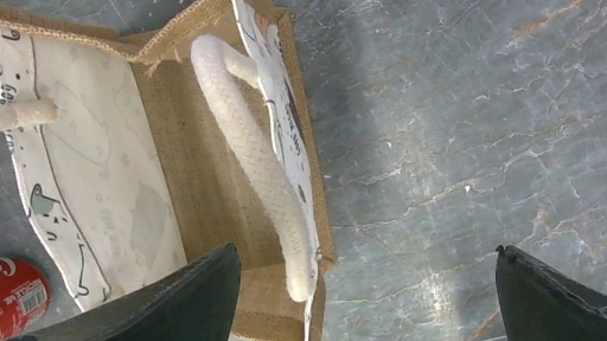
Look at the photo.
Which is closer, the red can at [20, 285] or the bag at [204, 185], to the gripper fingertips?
the bag
